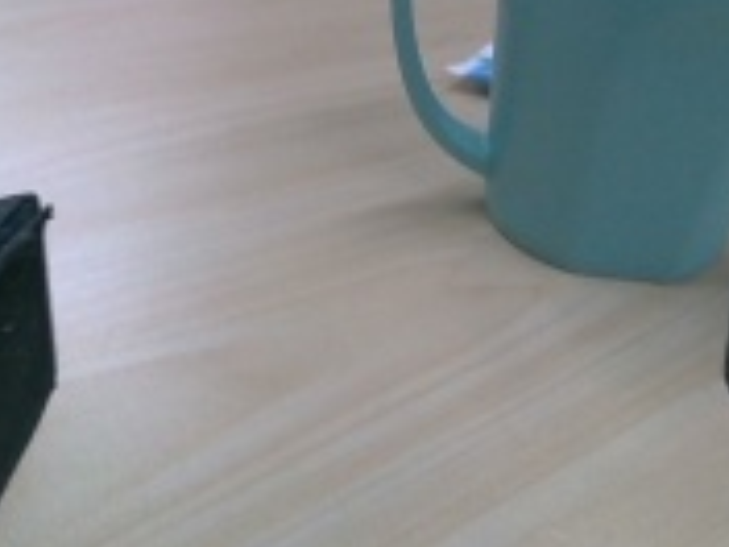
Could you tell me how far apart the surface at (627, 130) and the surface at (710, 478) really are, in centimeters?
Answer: 8.5
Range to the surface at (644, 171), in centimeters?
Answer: 23.4
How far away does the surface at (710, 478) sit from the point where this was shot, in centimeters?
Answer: 19.6
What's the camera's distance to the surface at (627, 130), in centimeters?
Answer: 22.8
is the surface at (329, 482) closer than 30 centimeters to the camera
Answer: yep
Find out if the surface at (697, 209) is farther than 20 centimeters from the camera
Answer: yep
